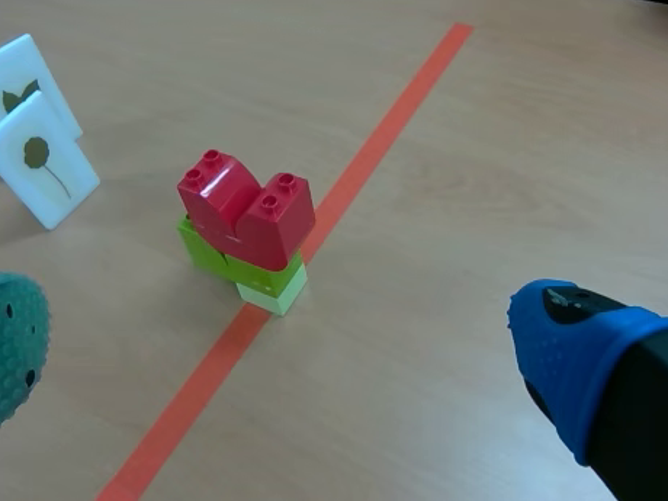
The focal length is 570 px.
* **the spot at x=22, y=105 camera distance:** 14.9 inches
* **depth reading for the spot at x=491, y=401:** 12.5 inches
* **the spot at x=488, y=330–the spot at x=289, y=51 distance:** 13.6 inches
* **nearer the camera, the spot at x=289, y=51 or the spot at x=580, y=102:** the spot at x=580, y=102
